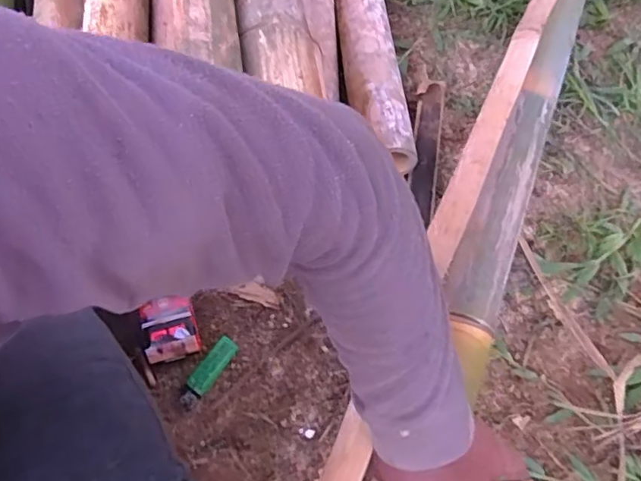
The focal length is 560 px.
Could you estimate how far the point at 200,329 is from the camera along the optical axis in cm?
66.5

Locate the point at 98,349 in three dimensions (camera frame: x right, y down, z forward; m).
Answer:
(-0.148, 0.070, 0.372)

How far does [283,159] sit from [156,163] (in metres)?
0.06

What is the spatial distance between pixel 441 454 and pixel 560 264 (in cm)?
37.7

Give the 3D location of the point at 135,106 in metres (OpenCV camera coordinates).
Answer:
(-0.061, -0.044, 0.175)

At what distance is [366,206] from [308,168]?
0.04 meters

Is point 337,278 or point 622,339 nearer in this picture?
point 337,278

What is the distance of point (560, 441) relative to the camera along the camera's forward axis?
2.143 ft

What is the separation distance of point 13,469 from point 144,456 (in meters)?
0.06

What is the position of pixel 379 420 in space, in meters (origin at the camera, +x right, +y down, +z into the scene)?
(0.036, 0.113, 0.384)

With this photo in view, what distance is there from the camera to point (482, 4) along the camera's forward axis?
0.82 m

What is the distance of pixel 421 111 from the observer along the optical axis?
73.5cm

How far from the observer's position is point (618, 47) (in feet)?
2.66

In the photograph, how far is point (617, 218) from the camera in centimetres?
71.5

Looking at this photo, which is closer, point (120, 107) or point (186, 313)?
point (120, 107)

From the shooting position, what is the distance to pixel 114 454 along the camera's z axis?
0.952 ft

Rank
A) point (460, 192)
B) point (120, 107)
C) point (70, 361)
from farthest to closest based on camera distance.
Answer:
point (460, 192), point (70, 361), point (120, 107)

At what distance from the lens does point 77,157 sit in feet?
0.49

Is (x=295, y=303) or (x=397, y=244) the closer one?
(x=397, y=244)

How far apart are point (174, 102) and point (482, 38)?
0.73 m

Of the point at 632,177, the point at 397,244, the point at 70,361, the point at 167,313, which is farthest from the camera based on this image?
the point at 632,177

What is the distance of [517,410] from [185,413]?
36.4 cm

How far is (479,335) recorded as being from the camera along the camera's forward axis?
51.9 cm
